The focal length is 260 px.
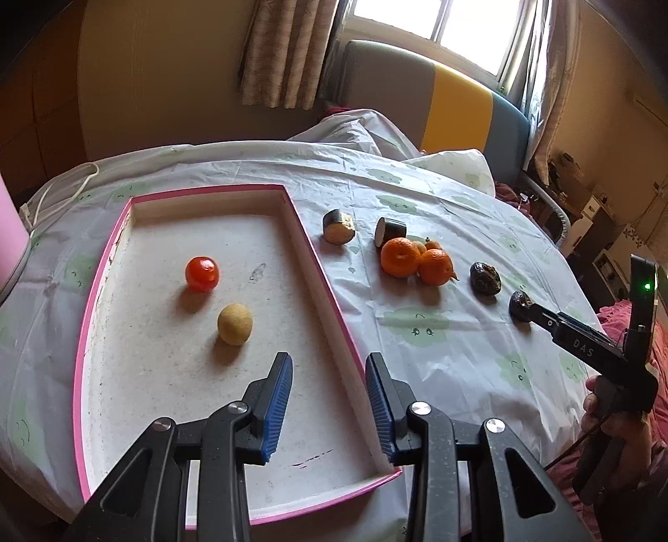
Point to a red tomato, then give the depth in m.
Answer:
[201,273], 0.181 m

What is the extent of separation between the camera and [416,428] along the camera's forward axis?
71mm

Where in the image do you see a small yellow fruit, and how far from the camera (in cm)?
[235, 324], 16.2 cm

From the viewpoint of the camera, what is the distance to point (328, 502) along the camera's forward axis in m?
0.099

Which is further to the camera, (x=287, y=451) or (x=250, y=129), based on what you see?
(x=250, y=129)

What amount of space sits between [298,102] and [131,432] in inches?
44.78

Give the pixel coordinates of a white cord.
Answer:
(85, 183)

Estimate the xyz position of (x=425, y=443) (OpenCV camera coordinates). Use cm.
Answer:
(2.8, 4.4, 6.1)

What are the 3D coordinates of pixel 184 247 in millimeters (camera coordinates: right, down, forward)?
(-142, -44, 222)

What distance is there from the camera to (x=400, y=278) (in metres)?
0.261

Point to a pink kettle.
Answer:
(11, 242)

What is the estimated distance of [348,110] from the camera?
752mm

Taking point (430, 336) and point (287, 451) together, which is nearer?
point (287, 451)

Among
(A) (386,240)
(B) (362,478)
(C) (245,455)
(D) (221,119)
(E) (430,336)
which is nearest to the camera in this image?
(C) (245,455)

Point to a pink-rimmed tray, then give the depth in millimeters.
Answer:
(317, 271), 205 millimeters

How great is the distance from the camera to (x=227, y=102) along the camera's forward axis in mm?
893

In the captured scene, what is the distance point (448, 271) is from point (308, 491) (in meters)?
0.233

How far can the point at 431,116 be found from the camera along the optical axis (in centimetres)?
87.3

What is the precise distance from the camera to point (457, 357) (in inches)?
8.15

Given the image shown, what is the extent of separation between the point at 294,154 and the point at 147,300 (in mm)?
340

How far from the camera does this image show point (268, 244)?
0.249 metres

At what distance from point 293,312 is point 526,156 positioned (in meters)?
1.652
